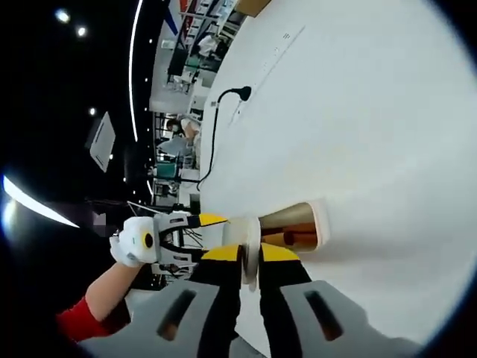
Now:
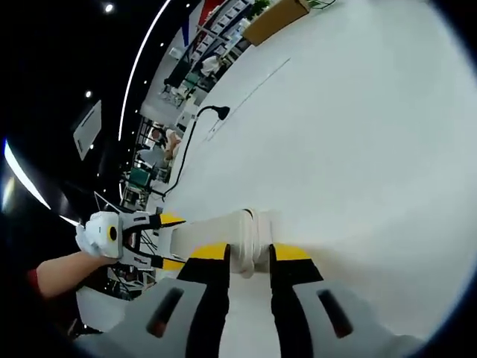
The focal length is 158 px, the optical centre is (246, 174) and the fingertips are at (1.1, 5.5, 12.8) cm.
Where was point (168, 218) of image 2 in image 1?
[207, 218]
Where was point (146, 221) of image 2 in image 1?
[184, 223]
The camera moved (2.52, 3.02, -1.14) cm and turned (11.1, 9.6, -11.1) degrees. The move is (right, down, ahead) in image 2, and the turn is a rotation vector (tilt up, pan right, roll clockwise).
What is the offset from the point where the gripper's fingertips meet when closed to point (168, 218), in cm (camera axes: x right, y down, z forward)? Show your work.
Match in image 1: (207, 218)
Lens distortion: too large to triangulate
Estimated depth: about 25.6 cm
Right of the camera: about -14.4 cm
Down from the camera: about 8.3 cm
From the fingertips = (right, down, depth) - fingertips = (-14.4, 8.3, 25.6) - (1.1, 5.5, 12.8) = (-15.5, 2.8, 12.8) cm
If I closed now, would that point be between the fingertips? no
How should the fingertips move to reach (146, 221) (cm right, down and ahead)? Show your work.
Match in image 1: (184, 223)
Lens distortion: too large to triangulate
Estimated depth: about 23.5 cm
Right of the camera: about -18.2 cm
Down from the camera: about 8.7 cm
From the fingertips = (right, down, depth) - fingertips = (-18.2, 8.7, 23.5) - (1.1, 5.5, 12.8) = (-19.3, 3.2, 10.7) cm
If I closed now, would that point be between the fingertips? no
